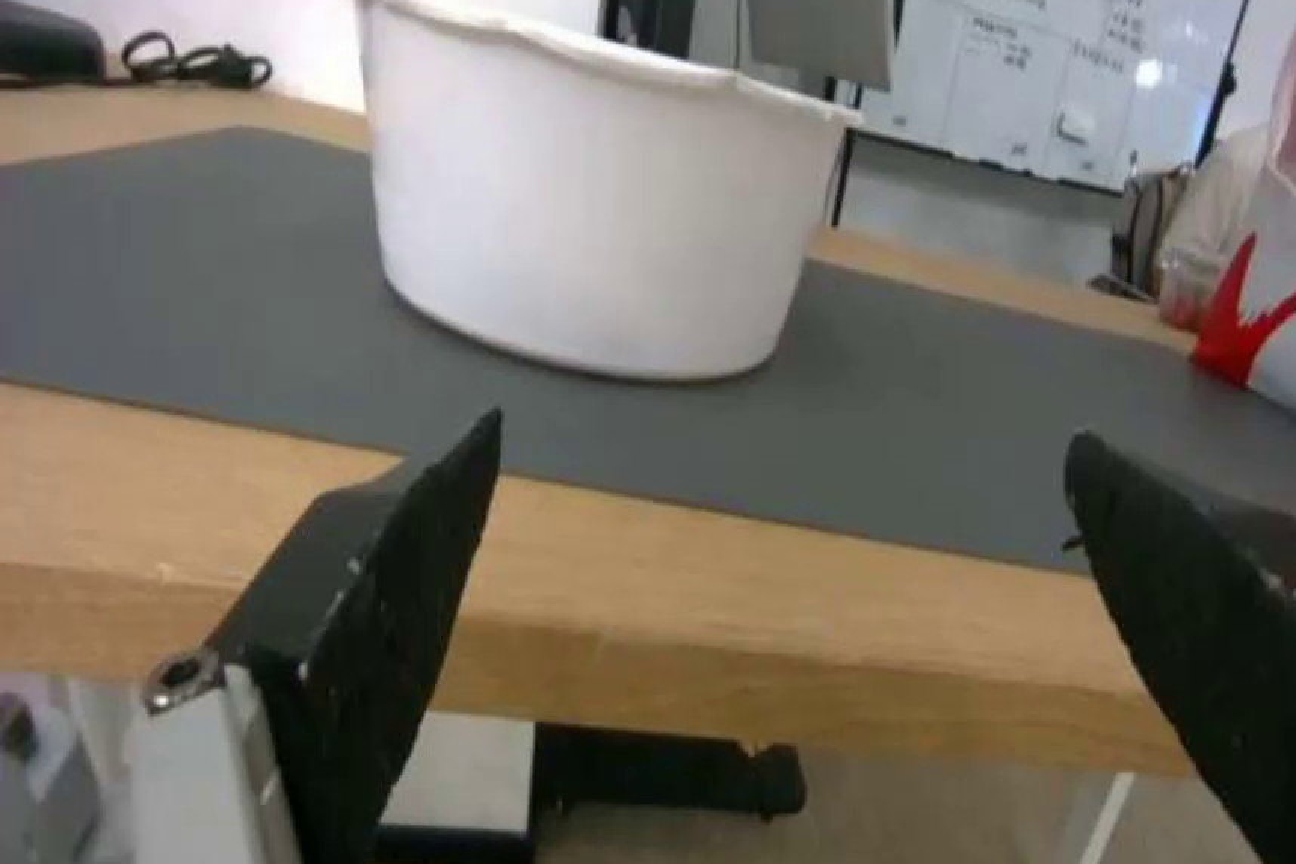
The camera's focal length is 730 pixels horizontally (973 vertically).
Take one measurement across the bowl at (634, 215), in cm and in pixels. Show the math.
True span ≈ 18.3 cm
Opposite edges: (370, 148), (806, 259)
Span in the image = √((806 − 370)² + (259 − 148)²) = 450 px
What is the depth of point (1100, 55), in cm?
277.1
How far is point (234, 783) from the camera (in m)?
0.066
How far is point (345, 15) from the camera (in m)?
0.701
